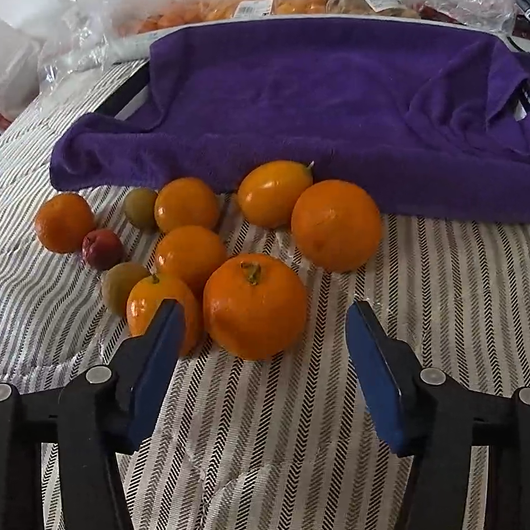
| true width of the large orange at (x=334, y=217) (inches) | 1.6 |
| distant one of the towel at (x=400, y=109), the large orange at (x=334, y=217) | towel |
